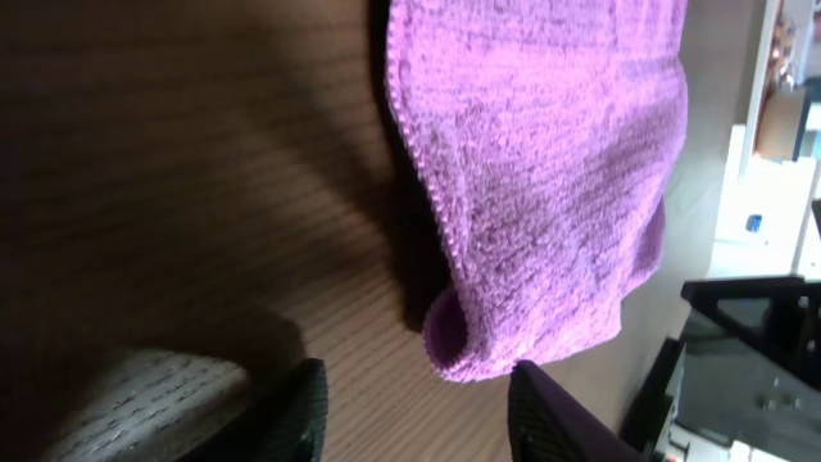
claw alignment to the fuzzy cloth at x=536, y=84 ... Right 4.6 cm; up 5.4 cm.
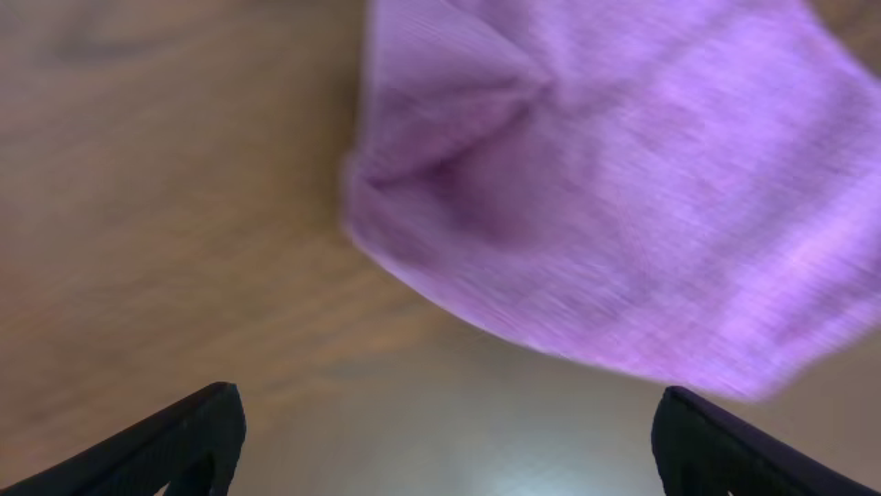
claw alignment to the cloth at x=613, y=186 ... Right 8.3 cm; up 0.3 cm.
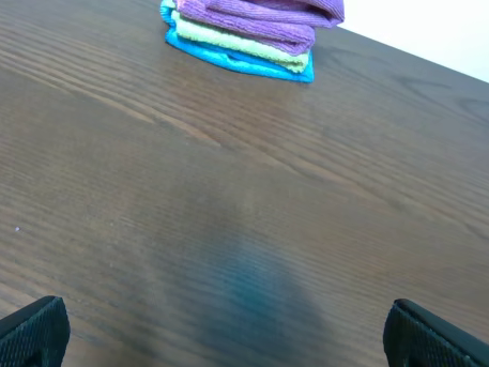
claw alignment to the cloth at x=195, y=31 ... Left 2.9 cm; up 6.3 cm.
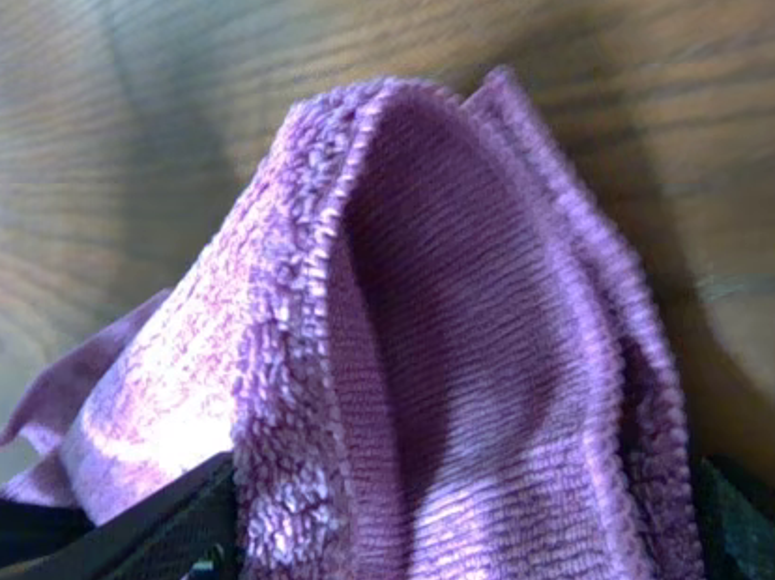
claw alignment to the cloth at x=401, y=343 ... Left 1.2 cm; up 1.5 cm.
